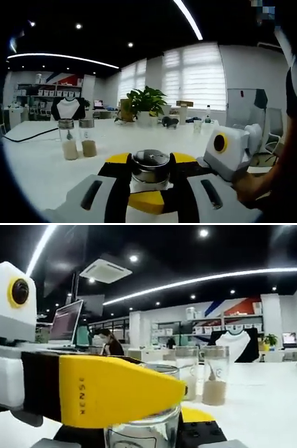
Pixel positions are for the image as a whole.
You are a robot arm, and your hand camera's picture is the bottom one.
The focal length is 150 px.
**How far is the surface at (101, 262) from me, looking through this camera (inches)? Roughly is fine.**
~107 in

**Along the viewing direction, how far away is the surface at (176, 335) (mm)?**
~4067 mm

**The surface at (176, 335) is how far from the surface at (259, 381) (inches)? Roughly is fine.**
~145 in

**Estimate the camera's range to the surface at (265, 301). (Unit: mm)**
~3757 mm

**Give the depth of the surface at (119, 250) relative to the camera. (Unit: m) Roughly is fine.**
~2.77 m

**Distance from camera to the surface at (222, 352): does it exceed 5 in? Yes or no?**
yes

